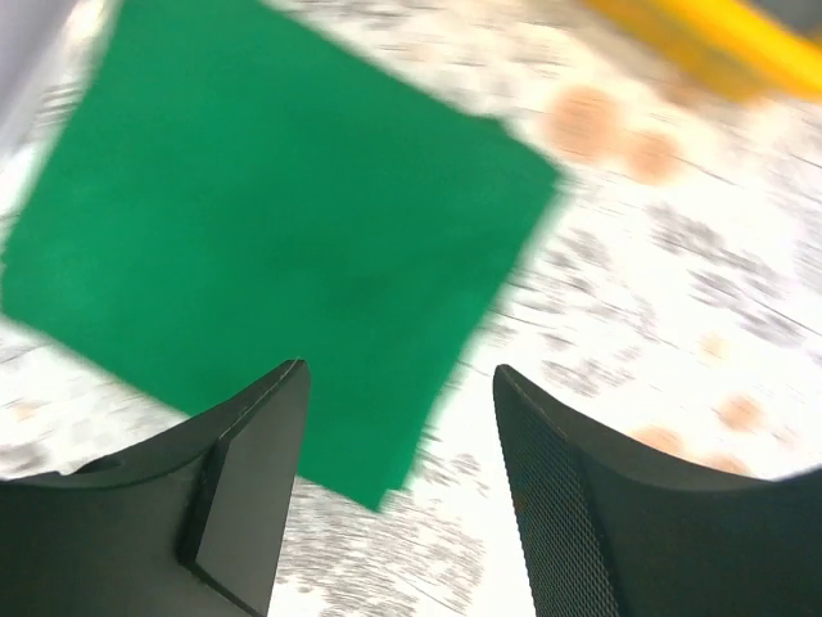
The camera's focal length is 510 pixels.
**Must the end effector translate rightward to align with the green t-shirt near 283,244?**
no

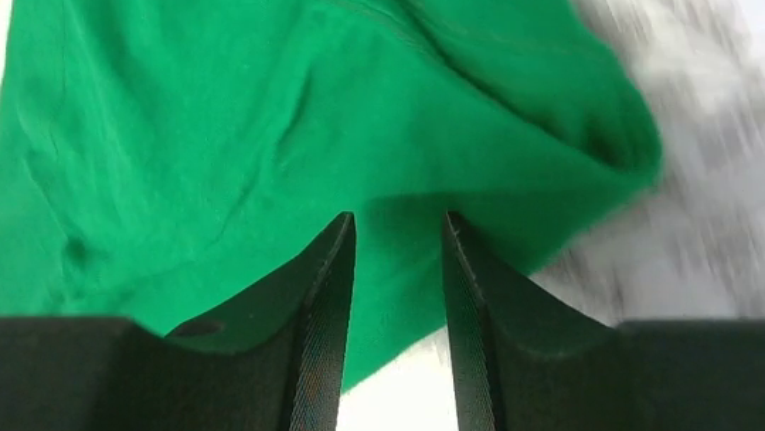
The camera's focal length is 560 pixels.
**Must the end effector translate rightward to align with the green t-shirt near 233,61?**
no

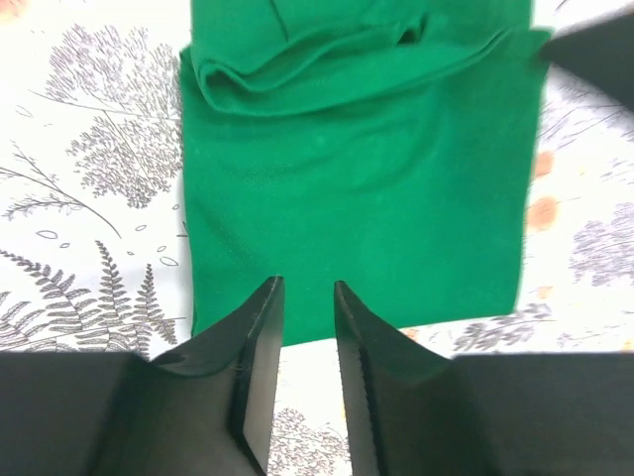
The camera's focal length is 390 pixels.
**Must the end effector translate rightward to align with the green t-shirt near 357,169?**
yes

